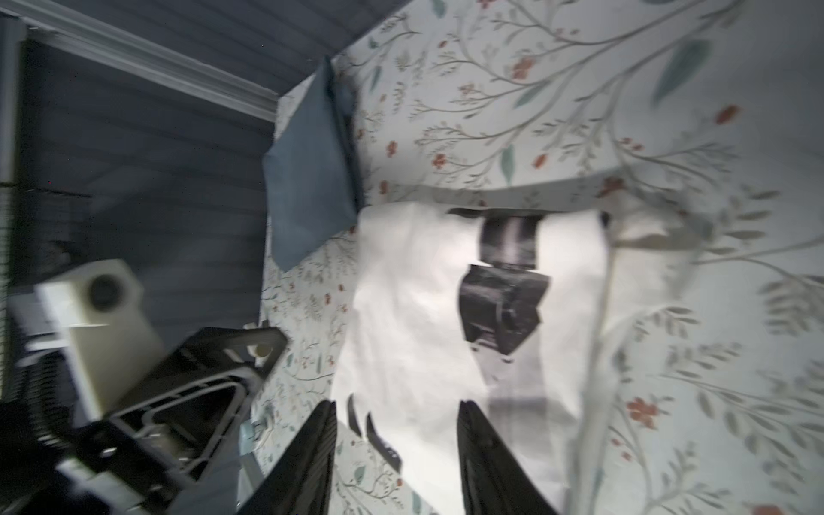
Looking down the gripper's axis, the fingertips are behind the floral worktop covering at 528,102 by 17 centimetres.
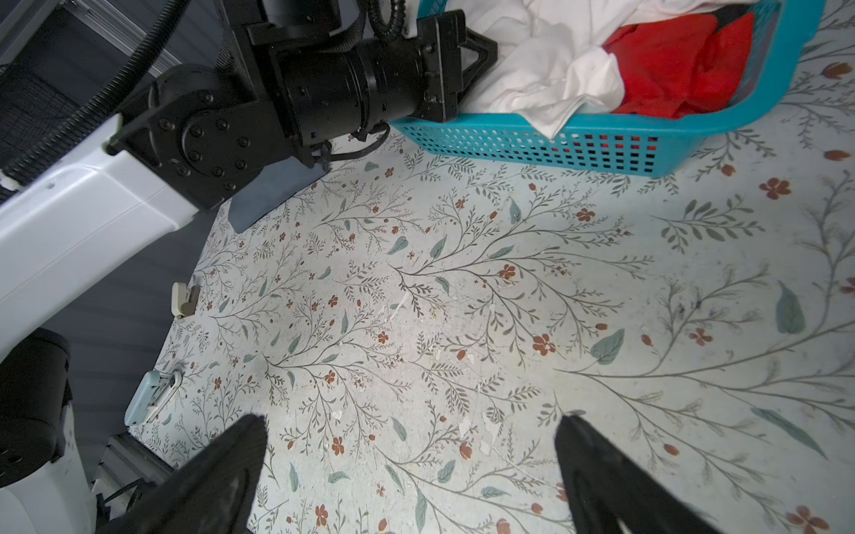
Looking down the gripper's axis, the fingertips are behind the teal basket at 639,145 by 18 centimetres.
